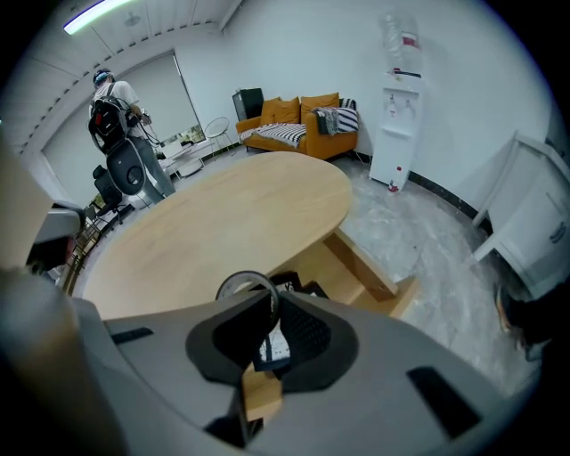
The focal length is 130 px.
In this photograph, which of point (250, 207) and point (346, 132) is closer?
point (250, 207)

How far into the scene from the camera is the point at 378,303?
204 millimetres

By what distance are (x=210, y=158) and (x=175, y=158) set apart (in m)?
0.797

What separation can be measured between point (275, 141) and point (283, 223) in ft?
4.524

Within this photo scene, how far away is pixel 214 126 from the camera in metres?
2.194

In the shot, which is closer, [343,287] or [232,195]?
[343,287]

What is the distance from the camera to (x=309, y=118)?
0.799 m

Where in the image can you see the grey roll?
(248, 283)

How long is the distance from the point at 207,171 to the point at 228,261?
7.578 ft

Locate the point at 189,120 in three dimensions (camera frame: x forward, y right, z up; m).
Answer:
(2.041, -1.833, 2.258)

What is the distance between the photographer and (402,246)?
1.907ft

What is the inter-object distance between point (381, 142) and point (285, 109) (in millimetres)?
1300

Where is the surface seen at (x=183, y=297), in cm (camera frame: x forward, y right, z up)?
(16.3, -13.8, -10.1)

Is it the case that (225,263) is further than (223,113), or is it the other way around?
(223,113)

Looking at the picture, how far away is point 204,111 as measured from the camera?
1.935 m

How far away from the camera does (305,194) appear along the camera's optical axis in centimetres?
26.9

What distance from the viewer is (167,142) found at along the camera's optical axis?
2055mm

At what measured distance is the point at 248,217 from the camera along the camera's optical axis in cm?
25.1
